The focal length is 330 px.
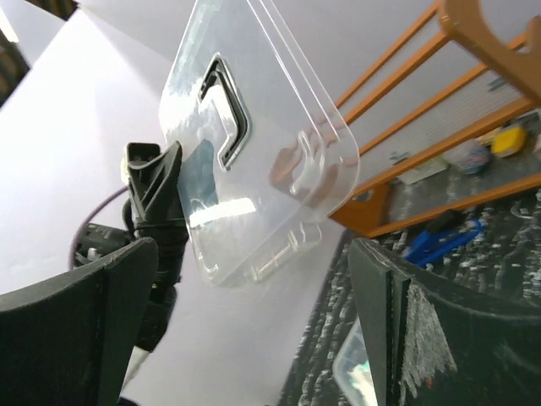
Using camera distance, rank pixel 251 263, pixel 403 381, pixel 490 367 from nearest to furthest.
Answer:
pixel 490 367 → pixel 403 381 → pixel 251 263

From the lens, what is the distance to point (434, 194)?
702 mm

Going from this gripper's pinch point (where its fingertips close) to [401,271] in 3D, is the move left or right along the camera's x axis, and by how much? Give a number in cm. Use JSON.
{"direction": "right", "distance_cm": 4.7}

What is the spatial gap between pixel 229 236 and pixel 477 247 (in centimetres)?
47.8

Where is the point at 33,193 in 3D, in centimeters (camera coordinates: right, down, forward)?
(-57.0, -3.1, 78.9)

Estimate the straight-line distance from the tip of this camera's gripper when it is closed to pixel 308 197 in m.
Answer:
0.05

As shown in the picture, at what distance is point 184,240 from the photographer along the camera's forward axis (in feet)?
1.22

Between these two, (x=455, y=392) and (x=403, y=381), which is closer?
(x=455, y=392)

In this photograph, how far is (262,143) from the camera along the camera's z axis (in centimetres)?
20.8

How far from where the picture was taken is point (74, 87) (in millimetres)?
851

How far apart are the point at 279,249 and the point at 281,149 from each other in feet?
0.20

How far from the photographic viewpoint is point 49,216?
31.23 inches

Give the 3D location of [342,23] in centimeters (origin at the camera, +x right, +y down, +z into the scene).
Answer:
(13.5, -34.4, 62.1)

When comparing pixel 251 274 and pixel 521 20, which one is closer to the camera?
pixel 251 274

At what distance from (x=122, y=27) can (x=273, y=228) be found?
0.95m

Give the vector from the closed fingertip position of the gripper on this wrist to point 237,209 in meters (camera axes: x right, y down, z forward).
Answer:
(-0.015, -0.015, 0.083)

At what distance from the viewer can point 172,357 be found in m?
0.83

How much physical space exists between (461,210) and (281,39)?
1.804ft

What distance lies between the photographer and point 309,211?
187 mm

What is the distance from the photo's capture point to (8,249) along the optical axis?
75.9cm

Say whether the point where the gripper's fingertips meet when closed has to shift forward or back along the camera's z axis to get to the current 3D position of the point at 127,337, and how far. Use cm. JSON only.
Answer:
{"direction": "back", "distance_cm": 3.5}

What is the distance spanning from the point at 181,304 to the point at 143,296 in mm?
785

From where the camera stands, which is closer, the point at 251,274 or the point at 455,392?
the point at 455,392

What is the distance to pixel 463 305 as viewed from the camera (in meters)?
0.07

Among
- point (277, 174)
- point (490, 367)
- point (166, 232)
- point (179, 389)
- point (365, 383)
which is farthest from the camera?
point (179, 389)

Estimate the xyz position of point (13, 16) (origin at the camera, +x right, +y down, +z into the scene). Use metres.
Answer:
(-0.837, -0.617, 1.073)

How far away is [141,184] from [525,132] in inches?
23.79
